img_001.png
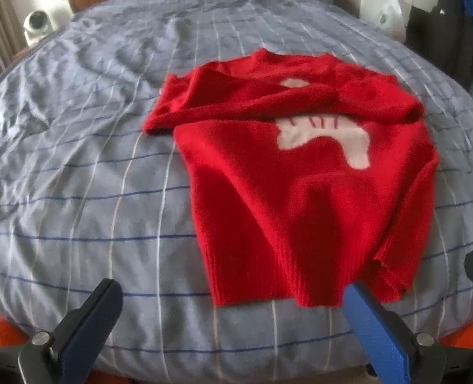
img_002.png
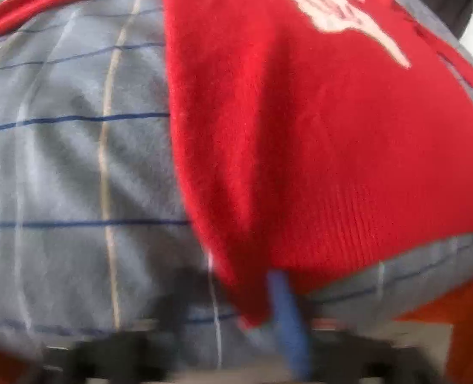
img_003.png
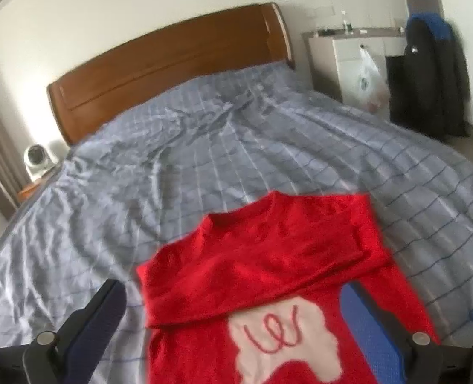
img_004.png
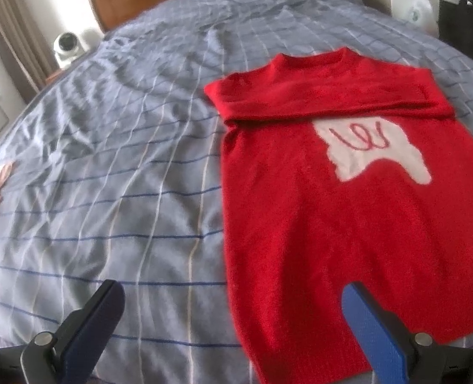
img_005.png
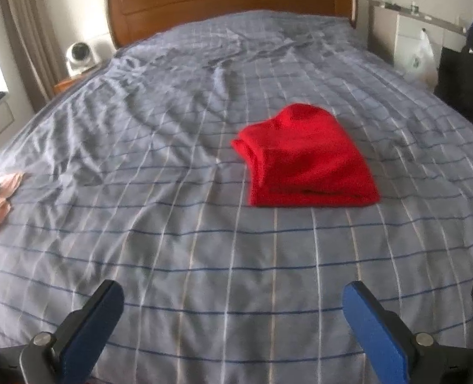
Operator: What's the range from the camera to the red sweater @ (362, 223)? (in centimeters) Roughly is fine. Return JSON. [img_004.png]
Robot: {"value_cm": 20}
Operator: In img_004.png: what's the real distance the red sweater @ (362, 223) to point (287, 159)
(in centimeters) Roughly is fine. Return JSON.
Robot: {"value_cm": 10}
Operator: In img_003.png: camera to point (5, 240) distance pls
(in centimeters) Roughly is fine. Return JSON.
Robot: {"value_cm": 69}
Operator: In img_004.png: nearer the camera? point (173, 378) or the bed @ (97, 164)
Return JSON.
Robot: {"value": "point (173, 378)"}
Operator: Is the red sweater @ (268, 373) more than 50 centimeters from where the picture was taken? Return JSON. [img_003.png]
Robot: {"value": false}
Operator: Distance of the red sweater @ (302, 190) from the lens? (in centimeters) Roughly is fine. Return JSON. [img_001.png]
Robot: {"value_cm": 23}
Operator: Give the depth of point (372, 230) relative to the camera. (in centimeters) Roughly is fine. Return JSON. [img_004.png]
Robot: {"value_cm": 20}
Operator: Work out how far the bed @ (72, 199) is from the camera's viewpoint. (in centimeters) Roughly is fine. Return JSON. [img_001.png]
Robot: {"value_cm": 25}
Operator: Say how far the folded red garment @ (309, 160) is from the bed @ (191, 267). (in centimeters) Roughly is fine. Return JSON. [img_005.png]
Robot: {"value_cm": 21}
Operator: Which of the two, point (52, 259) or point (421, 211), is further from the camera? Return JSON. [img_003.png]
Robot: {"value": "point (52, 259)"}
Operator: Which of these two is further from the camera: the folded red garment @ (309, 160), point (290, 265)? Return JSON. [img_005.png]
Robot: {"value": "folded red garment @ (309, 160)"}
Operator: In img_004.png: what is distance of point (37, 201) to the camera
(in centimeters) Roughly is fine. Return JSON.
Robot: {"value_cm": 32}
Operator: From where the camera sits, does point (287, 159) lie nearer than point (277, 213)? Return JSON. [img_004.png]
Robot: {"value": false}
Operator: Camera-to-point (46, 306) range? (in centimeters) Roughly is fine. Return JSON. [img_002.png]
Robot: {"value_cm": 9}
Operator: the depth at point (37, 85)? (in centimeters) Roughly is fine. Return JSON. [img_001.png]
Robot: {"value_cm": 49}
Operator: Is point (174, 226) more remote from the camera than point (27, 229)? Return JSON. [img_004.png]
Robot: {"value": false}
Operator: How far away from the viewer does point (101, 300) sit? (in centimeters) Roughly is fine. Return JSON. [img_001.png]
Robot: {"value_cm": 9}
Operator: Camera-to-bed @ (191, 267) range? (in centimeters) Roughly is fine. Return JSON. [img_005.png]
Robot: {"value_cm": 29}
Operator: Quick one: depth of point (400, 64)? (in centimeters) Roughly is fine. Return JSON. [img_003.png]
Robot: {"value_cm": 143}
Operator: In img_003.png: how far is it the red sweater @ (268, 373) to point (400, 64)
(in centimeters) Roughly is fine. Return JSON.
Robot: {"value_cm": 197}
